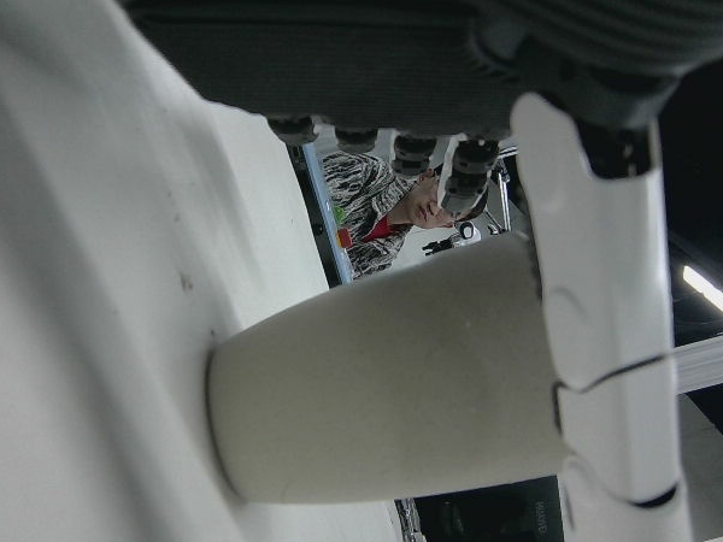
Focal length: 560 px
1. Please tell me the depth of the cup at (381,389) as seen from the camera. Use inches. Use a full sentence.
The cup at (381,389) lies at roughly 6.1 in from the camera.
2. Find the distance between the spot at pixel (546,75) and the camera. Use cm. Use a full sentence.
The spot at pixel (546,75) is at a depth of 7.3 cm.
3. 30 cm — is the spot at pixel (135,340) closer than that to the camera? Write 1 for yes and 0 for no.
1
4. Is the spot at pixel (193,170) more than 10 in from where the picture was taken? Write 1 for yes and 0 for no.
0
